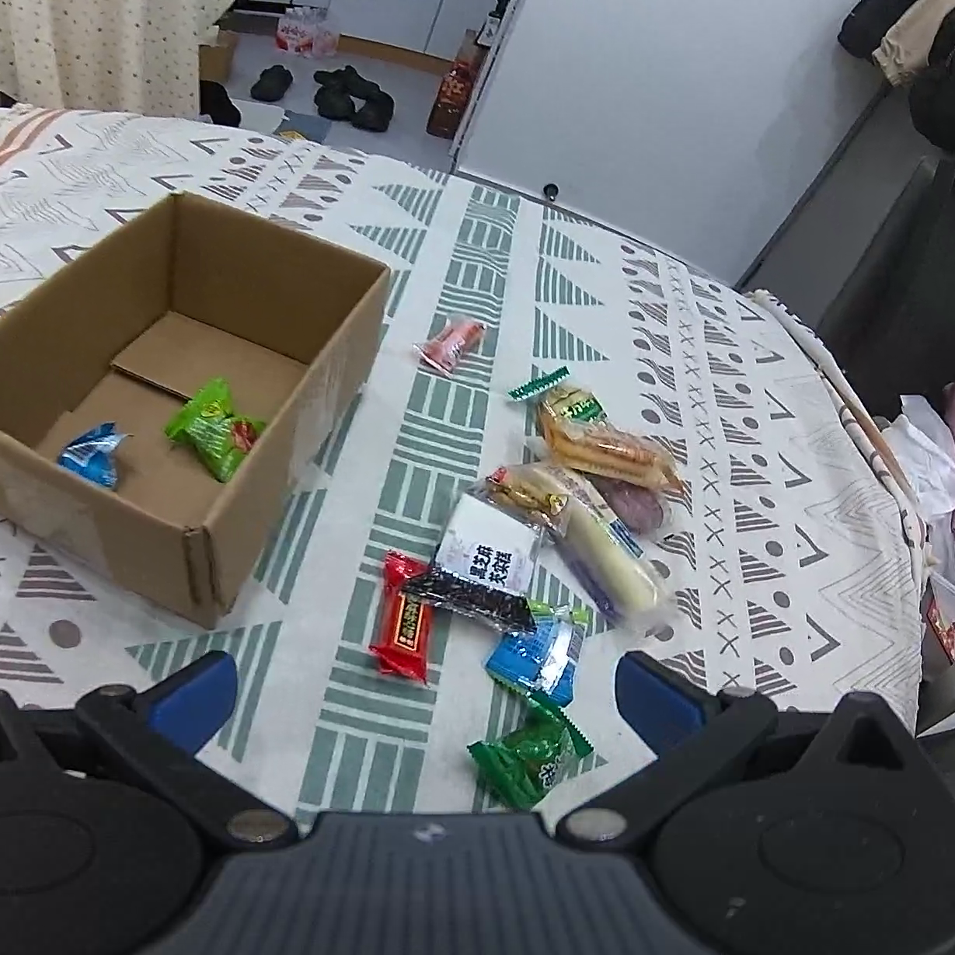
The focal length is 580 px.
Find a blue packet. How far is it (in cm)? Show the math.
Pixel: (541, 660)
Edges: (501, 640), (578, 657)
Span in the image = sqrt((578 - 501)^2 + (657 - 640)^2) = 79 px
True span: about 4.1 cm
Distance from the camera = focal length * true span / span in the image = 580 * 4.1 / 79 = 30.1 cm
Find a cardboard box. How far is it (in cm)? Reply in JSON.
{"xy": [195, 292], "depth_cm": 34.1}
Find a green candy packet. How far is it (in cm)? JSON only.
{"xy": [519, 766], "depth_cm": 25.0}
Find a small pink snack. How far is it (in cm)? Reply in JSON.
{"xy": [441, 352], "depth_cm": 40.3}
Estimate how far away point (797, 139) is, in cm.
106.1
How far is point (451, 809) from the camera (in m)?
0.254
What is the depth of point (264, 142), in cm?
53.4
